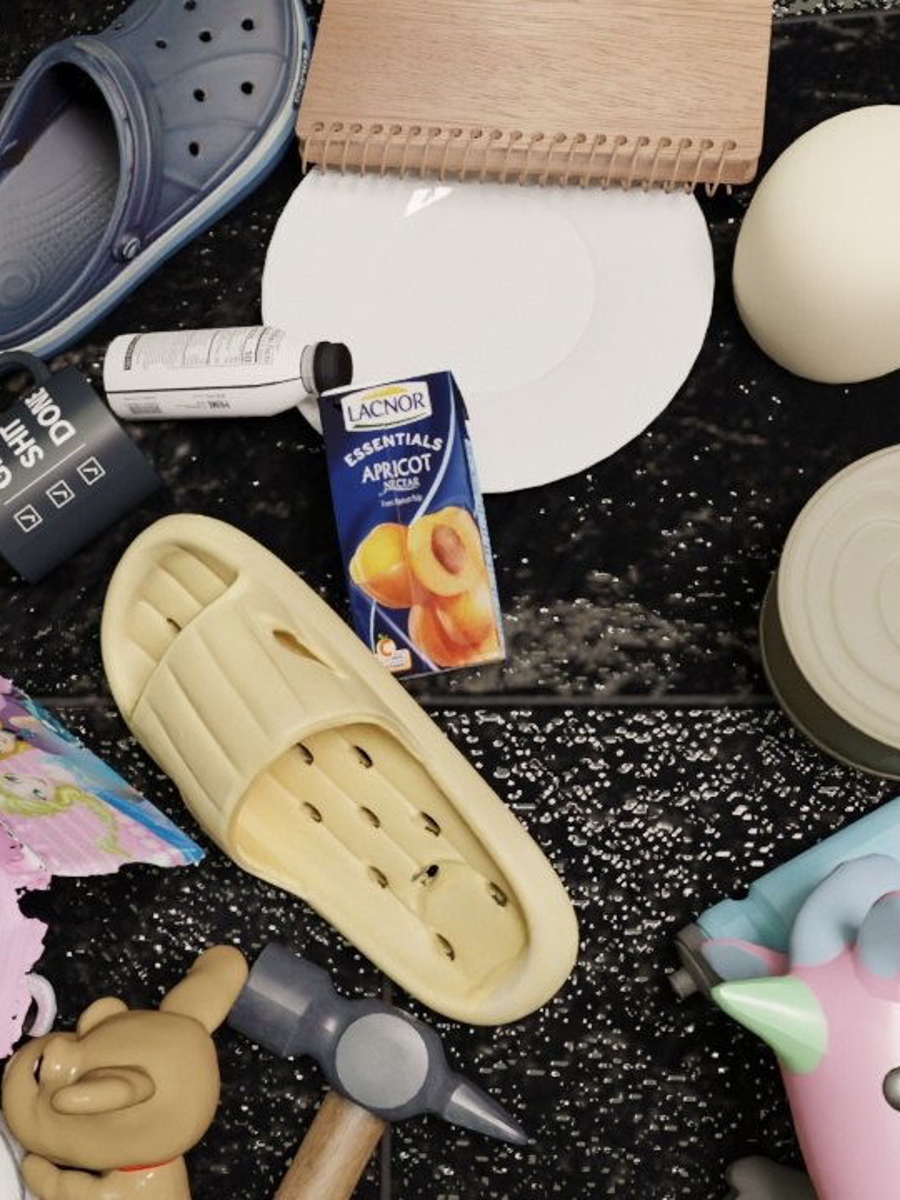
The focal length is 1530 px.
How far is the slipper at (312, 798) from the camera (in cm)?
63.3
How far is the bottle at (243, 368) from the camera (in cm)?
70.8
